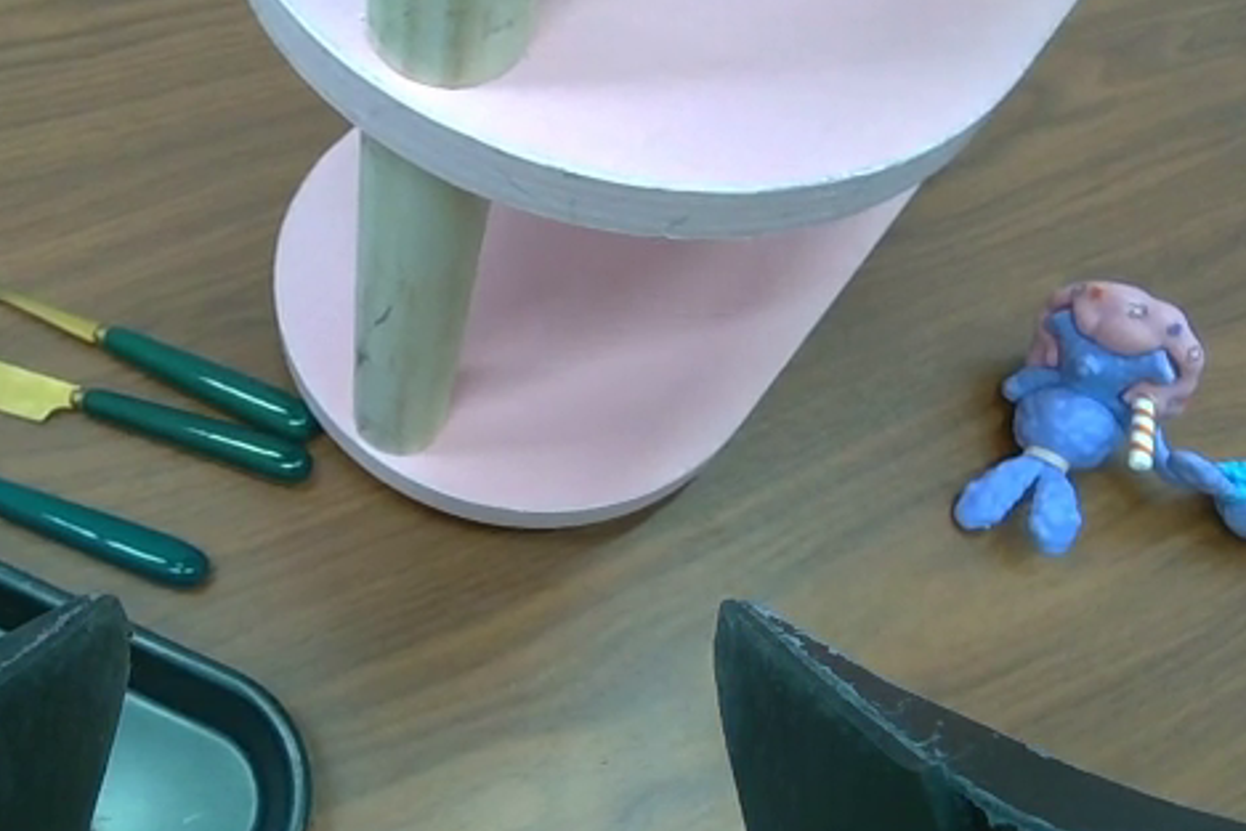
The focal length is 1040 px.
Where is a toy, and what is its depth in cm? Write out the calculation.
Location: (1111, 349)
Edges: (1033, 540), (1140, 291)
Size in pixels = √((1140 − 1033)² + (540 − 291)²) = 271 px
Actual size ≈ 9.1 cm
Distance from the camera = focal length × actual size / size in pixels = 1040 × 9.1 / 271 = 34.9 cm
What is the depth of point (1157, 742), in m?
0.348
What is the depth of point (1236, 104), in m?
0.480
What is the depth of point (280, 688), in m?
0.326
